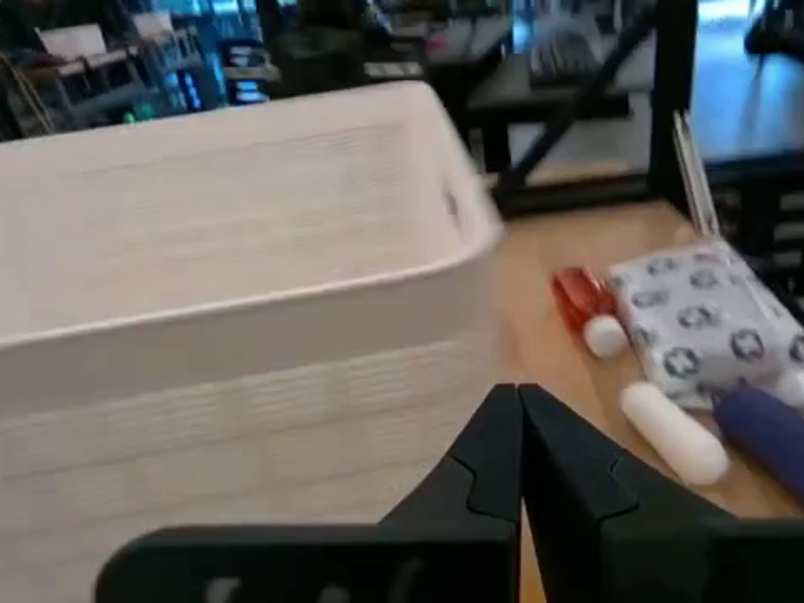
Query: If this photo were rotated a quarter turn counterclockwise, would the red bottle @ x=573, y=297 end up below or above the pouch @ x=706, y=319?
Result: below
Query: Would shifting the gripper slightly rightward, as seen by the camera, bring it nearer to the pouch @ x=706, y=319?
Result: yes
